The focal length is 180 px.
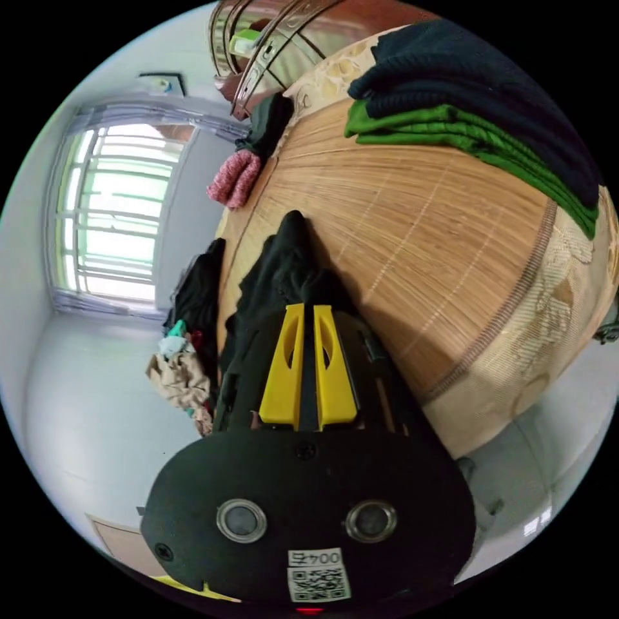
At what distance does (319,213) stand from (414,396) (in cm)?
31.2

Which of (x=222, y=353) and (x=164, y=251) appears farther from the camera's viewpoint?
(x=164, y=251)

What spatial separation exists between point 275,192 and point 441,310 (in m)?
0.57

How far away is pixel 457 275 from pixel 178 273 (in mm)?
3040

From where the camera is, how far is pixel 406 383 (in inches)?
5.83

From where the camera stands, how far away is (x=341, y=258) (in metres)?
0.24

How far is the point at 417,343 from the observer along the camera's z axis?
147 mm

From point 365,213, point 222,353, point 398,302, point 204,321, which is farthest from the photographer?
point 204,321

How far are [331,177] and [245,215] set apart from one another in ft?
1.96

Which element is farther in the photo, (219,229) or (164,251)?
(164,251)

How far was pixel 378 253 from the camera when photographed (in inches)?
7.59

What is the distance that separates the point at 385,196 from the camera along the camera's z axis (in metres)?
0.19

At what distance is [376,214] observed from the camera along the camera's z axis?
0.651 feet

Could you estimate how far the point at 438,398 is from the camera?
12.2 centimetres

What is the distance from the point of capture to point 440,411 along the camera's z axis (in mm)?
118

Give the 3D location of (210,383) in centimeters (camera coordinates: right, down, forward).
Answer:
(-52.2, 36.7, 80.3)

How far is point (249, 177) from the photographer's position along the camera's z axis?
68.9 centimetres

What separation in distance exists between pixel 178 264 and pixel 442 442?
3.04 m

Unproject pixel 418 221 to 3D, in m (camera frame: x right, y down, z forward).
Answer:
(0.113, -0.096, 0.154)

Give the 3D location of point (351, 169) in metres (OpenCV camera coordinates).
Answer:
(0.068, -0.244, 0.243)

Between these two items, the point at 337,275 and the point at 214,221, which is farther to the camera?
the point at 214,221

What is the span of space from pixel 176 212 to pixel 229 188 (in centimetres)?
183.1

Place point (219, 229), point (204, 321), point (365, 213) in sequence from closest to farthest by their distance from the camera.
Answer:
point (365, 213) < point (204, 321) < point (219, 229)
